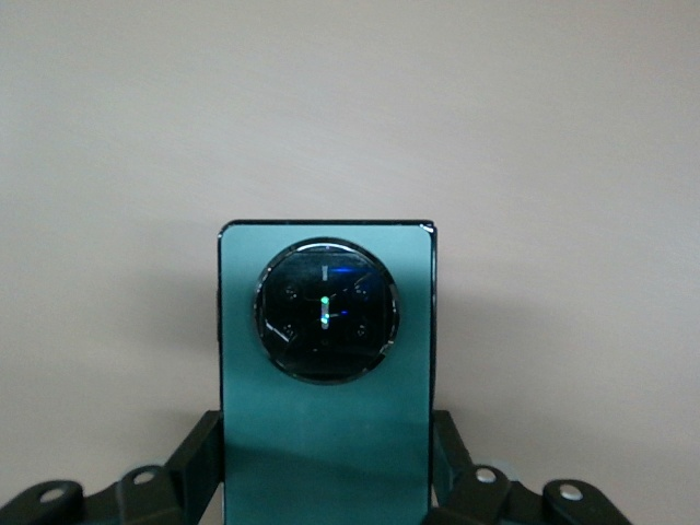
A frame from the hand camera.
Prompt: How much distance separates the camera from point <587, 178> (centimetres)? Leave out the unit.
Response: 18.6

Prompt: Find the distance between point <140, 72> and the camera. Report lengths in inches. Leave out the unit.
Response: 7.0

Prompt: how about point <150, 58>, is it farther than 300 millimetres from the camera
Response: Nope

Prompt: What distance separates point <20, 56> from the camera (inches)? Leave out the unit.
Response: 6.9

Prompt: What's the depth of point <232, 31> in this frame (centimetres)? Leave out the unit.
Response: 17.7

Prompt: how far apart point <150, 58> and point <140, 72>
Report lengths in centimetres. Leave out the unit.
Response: 0.7

